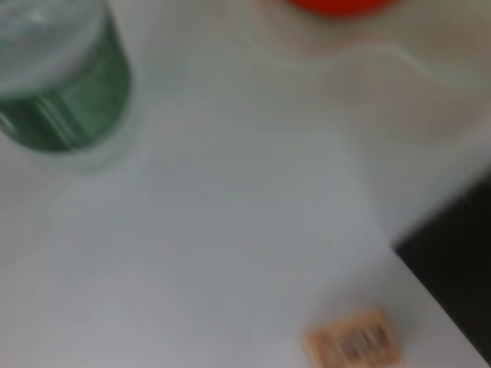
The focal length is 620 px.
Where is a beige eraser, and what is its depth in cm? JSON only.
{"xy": [353, 349], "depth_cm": 23.2}
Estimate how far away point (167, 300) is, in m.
0.252
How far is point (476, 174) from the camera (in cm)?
26.4
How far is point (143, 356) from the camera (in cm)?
24.5
